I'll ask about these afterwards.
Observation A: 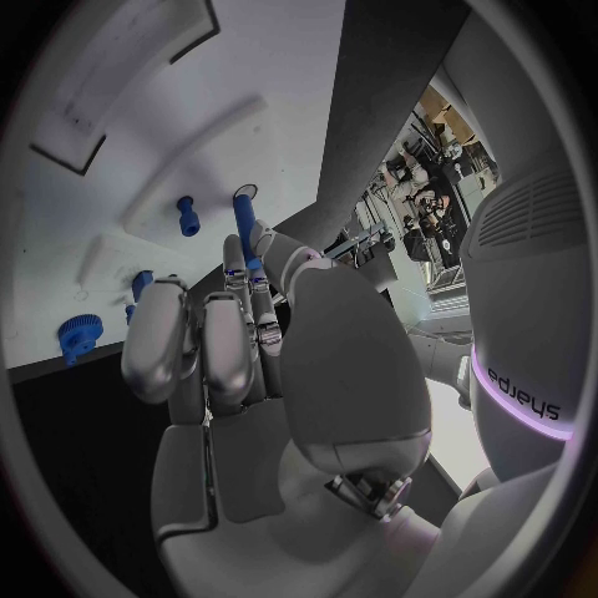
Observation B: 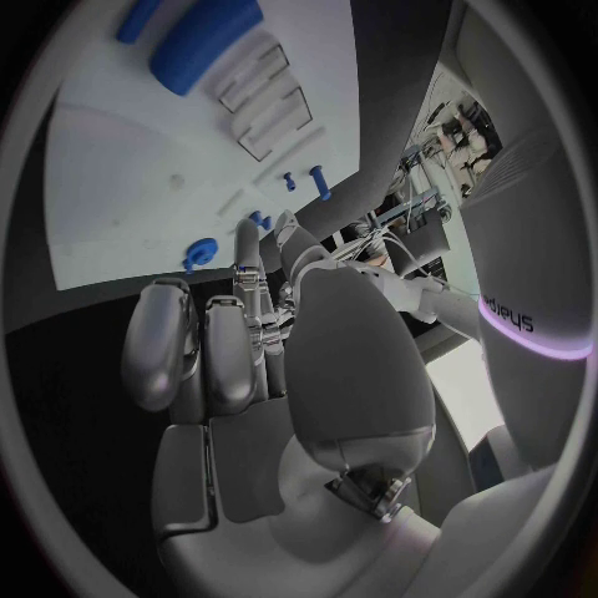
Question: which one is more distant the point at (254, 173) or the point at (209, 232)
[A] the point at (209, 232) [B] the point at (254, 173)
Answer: [A] the point at (209, 232)

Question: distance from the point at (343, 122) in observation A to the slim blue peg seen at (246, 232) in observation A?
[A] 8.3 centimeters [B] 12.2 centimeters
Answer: [B] 12.2 centimeters

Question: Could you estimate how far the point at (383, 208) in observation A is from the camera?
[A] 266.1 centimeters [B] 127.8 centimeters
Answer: [A] 266.1 centimeters

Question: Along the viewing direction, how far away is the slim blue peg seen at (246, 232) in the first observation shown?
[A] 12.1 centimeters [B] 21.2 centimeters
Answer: [A] 12.1 centimeters

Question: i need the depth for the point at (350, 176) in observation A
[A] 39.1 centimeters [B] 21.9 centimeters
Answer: [B] 21.9 centimeters

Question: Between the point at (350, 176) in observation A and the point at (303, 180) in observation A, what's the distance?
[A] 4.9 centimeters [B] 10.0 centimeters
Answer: [B] 10.0 centimeters

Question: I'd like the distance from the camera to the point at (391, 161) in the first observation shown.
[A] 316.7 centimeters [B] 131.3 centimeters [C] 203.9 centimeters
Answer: [C] 203.9 centimeters

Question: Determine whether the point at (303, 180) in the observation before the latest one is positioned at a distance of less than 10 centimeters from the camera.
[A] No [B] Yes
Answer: [A] No

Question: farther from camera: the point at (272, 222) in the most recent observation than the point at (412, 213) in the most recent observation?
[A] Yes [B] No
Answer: [B] No

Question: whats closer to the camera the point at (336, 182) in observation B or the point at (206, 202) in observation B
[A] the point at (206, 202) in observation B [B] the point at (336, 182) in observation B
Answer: [A] the point at (206, 202) in observation B

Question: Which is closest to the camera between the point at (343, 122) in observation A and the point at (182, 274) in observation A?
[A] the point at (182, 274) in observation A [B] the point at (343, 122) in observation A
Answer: [B] the point at (343, 122) in observation A

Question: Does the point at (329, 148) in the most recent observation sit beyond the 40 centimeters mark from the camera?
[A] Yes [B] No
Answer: [B] No

